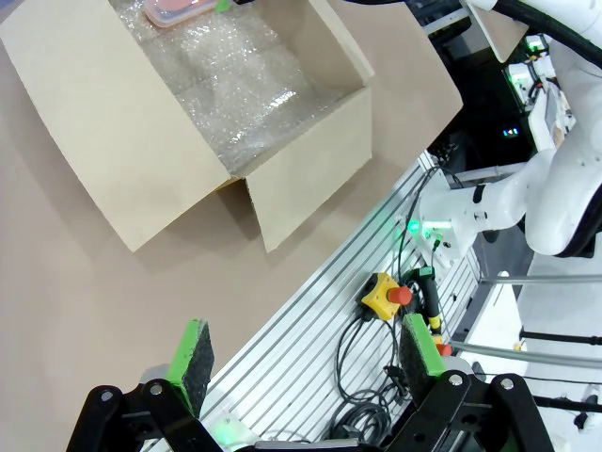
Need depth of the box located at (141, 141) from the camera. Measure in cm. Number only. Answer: 30.5
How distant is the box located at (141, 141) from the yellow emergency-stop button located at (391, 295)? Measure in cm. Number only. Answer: 56.2
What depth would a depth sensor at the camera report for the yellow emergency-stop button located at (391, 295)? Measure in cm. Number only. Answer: 68.7
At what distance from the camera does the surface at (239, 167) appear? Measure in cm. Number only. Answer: 40.9
